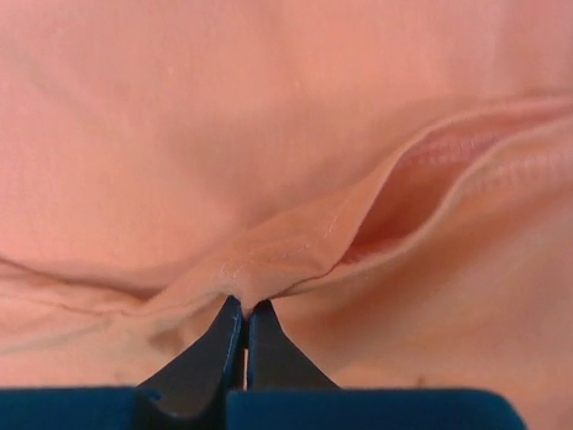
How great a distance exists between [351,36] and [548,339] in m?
0.12

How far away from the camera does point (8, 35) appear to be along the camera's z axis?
0.610 ft

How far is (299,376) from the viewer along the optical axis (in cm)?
8.4

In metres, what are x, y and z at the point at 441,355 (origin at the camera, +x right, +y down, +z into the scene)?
(0.056, 0.050, 0.173)

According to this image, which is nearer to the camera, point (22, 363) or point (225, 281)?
point (225, 281)

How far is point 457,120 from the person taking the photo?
16.0 cm

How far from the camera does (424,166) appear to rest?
164 millimetres

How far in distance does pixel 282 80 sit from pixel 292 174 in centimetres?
3.3

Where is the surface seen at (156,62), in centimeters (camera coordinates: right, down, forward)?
(-4.7, -5.5, 17.6)

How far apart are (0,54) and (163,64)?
7.0cm

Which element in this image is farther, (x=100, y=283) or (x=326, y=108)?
(x=100, y=283)

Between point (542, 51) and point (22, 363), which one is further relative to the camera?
point (22, 363)

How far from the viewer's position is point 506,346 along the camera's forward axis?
16.8cm

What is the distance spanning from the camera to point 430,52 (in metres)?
0.16

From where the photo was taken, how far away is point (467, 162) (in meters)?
0.16

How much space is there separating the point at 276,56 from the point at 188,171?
0.171 feet

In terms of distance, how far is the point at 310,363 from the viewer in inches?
3.55

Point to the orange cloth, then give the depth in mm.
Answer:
(179, 88), 176 mm
